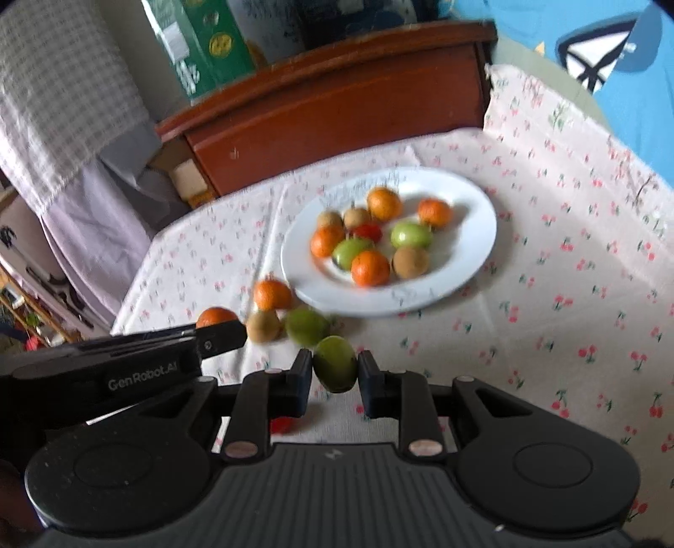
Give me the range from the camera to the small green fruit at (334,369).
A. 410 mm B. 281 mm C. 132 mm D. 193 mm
C. 132 mm
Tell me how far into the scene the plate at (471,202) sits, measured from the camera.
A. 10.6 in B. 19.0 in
A. 10.6 in
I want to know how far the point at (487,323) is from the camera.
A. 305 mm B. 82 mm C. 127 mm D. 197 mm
D. 197 mm
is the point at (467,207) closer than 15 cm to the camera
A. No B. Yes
A. No
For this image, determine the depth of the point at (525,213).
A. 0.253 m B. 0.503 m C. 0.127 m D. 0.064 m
A. 0.253 m
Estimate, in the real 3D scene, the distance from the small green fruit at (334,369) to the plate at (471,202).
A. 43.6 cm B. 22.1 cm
B. 22.1 cm
